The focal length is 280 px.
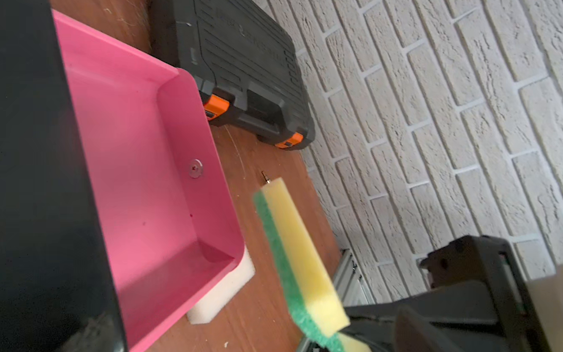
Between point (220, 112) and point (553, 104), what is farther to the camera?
point (553, 104)

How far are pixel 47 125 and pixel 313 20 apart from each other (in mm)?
674

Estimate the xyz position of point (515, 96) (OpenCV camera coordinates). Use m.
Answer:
(0.428, -0.139, 0.557)

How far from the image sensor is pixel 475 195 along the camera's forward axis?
63.0 centimetres

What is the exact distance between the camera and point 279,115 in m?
0.536

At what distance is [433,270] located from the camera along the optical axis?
202mm

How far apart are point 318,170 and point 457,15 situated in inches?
16.42

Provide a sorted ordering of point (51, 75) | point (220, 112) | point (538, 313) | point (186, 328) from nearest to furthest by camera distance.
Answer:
point (51, 75) < point (538, 313) < point (186, 328) < point (220, 112)

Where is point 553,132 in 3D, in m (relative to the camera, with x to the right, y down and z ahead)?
(0.482, -0.075, 0.552)

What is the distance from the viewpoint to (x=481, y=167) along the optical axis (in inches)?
24.09

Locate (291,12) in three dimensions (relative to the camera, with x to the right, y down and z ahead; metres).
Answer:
(0.021, -0.377, 0.681)

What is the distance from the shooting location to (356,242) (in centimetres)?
77.3

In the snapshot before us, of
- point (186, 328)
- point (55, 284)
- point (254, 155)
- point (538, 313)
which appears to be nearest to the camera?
point (55, 284)

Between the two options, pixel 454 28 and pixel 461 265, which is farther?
pixel 454 28

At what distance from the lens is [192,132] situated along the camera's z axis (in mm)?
269

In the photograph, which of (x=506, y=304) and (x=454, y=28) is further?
(x=454, y=28)

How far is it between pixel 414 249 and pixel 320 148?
1.028 feet

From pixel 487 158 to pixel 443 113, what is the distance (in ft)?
0.382

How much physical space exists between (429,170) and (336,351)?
1.841 ft

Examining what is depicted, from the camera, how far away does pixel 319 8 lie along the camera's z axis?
0.653 m

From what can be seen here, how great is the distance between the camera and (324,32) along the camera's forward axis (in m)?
0.664

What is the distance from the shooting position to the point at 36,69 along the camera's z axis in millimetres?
103

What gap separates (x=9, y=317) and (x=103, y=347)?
26mm
